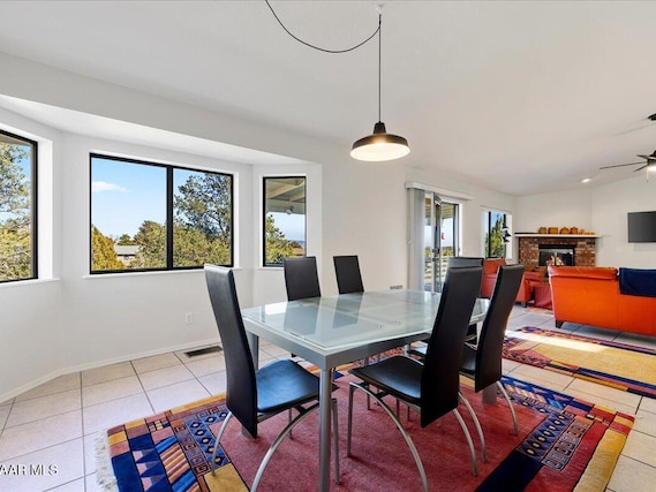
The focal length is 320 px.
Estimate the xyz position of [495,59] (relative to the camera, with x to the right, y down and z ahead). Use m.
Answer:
(1.36, -1.53, 2.65)

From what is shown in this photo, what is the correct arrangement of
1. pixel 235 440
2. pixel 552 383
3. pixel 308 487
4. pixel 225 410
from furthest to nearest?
pixel 552 383, pixel 225 410, pixel 235 440, pixel 308 487

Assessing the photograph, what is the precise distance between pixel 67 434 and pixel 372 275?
144 inches

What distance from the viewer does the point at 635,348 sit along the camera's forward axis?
389 centimetres

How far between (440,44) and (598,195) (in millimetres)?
8179

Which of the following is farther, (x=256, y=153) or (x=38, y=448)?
(x=256, y=153)

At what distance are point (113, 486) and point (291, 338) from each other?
114cm

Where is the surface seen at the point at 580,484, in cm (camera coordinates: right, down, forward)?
(127, 121, 167)

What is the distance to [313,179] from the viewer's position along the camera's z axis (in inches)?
159

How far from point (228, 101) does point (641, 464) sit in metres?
3.84

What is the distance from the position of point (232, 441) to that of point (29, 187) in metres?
2.79

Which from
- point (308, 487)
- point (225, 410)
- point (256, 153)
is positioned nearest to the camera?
point (308, 487)

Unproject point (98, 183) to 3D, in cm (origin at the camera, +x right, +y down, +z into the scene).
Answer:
(-237, -64, 314)

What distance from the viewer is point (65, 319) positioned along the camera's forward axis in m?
2.81

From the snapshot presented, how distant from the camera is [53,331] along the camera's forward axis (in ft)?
8.95

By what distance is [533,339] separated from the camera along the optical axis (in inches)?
164

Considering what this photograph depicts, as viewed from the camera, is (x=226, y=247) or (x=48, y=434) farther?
(x=226, y=247)

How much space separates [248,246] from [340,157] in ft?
5.59

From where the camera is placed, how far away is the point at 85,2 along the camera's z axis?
176cm

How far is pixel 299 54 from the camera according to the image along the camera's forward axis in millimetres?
2368

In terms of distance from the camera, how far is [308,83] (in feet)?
9.01

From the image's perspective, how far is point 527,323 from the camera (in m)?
5.05

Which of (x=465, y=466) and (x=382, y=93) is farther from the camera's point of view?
(x=382, y=93)
